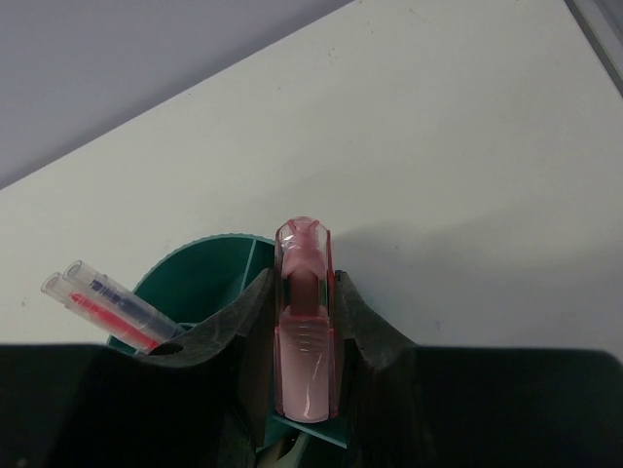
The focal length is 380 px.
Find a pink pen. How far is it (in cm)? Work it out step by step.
Position in the image: (306, 399)
Endpoints: (301, 217), (306, 422)
Size in the image = √((306 - 301)² + (422 - 217)²) = 205 px
Real size ≈ 7.7 cm
Depth = focal length × real size / size in the image = 380 × 7.7 / 205 = 14.3 cm
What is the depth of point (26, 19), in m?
0.27
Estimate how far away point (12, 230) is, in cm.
41.2
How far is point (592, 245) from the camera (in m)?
0.21
